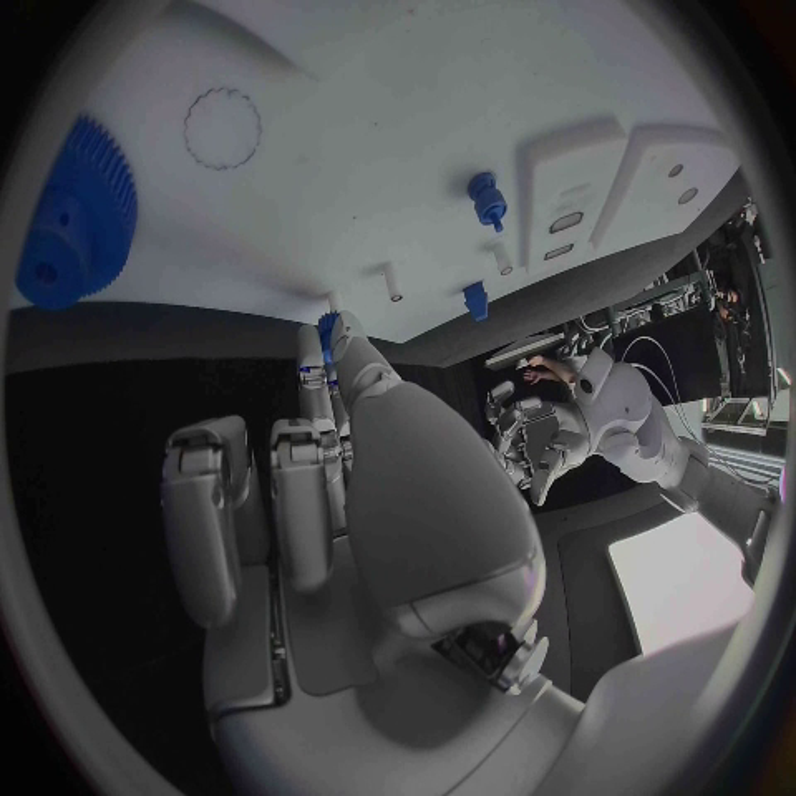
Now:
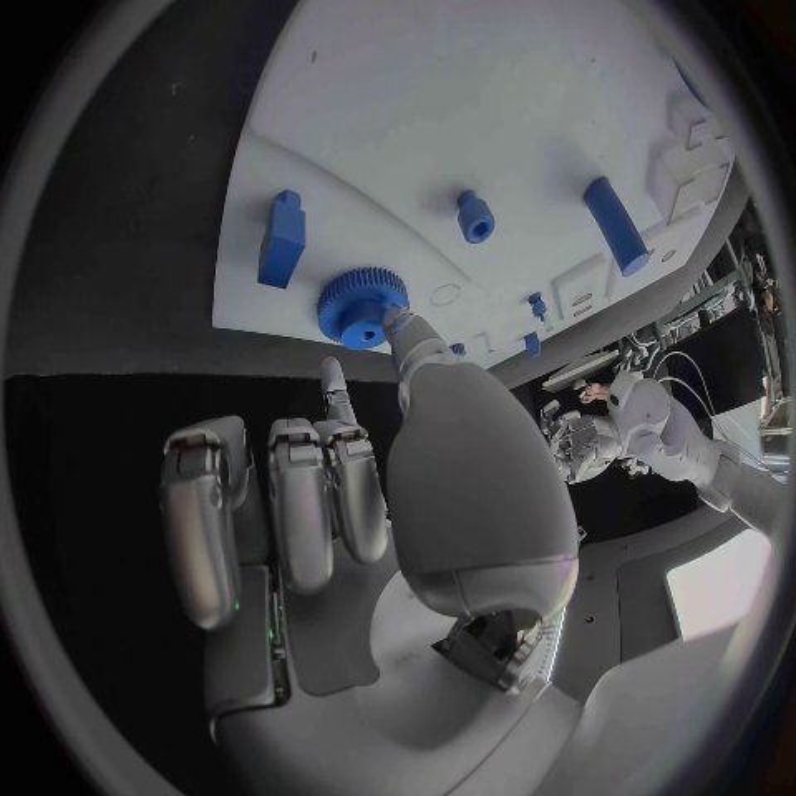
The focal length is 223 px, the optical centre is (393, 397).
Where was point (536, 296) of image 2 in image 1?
[485, 177]
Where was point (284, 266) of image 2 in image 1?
moved
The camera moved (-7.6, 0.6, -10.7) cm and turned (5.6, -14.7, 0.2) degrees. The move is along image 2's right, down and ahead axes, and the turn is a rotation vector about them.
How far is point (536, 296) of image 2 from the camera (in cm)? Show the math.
In image 1: (485, 177)
Lens distortion: too large to triangulate
Depth ≈ 17.5 cm
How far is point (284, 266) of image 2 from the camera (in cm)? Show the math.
In image 1: it moved, so can't triangulate
Depth ≈ 7.1 cm
